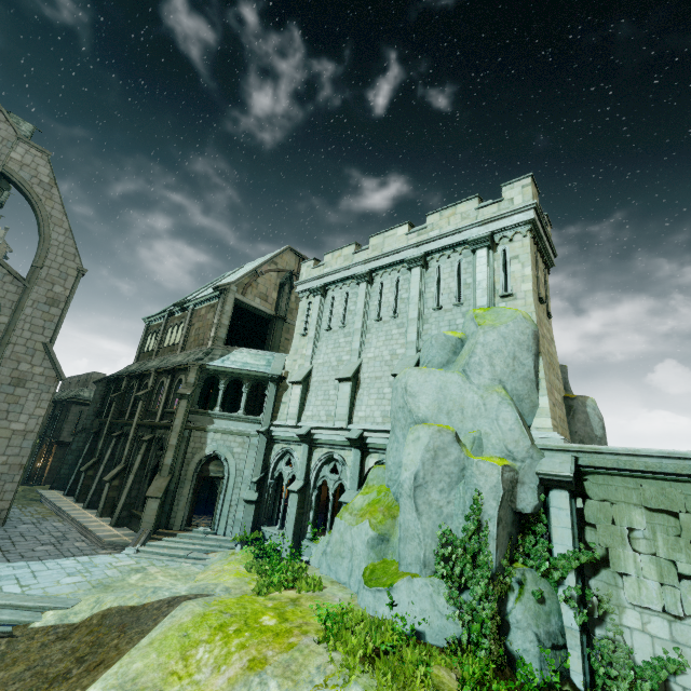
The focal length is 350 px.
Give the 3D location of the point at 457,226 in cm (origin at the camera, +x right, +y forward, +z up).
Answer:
(515, 1592, 550)

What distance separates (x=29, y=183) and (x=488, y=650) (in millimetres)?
29039

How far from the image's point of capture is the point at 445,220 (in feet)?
54.0

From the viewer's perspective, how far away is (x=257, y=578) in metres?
12.4

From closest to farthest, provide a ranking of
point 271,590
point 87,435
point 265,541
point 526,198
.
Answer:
point 271,590
point 526,198
point 265,541
point 87,435

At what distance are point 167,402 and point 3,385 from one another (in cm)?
762

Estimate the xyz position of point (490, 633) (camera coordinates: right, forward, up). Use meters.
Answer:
(3.49, 8.30, -6.92)

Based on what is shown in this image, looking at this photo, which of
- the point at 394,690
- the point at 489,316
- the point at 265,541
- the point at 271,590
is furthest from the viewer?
the point at 265,541

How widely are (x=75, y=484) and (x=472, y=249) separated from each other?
30433mm

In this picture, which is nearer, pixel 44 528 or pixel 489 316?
pixel 489 316

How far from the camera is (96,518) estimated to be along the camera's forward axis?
1959 cm

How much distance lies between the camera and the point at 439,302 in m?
15.5

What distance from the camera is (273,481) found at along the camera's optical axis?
18.4 meters

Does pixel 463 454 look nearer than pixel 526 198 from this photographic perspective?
Yes

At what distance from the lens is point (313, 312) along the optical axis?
20.5 meters

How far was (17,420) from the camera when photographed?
18000mm

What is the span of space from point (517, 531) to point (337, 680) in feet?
20.0

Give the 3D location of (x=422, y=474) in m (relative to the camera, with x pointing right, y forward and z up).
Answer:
(2.25, 10.05, -3.75)

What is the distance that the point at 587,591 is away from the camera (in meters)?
8.71

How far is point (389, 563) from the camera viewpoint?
423 inches

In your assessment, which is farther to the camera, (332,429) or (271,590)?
(332,429)

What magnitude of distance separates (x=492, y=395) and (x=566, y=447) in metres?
2.41

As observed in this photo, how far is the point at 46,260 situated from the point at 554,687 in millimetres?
27852
